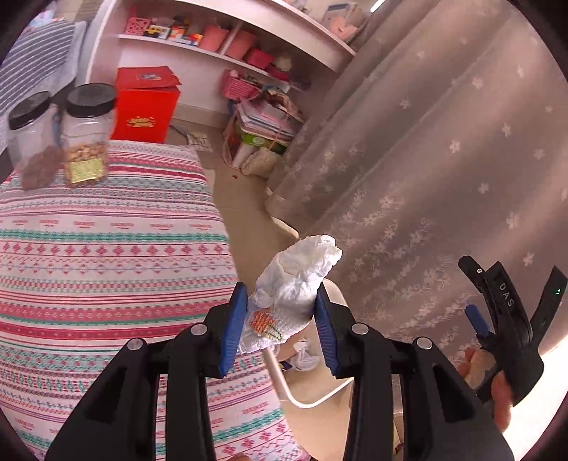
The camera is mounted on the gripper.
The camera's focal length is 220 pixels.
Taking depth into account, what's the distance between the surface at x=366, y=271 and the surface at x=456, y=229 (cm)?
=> Roughly 32.0cm in a straight line.
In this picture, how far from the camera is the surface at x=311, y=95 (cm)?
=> Around 92.6cm.
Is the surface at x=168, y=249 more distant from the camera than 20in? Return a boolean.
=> false
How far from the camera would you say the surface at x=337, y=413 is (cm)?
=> Close to 50.9cm.
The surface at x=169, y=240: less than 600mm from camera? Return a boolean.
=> true
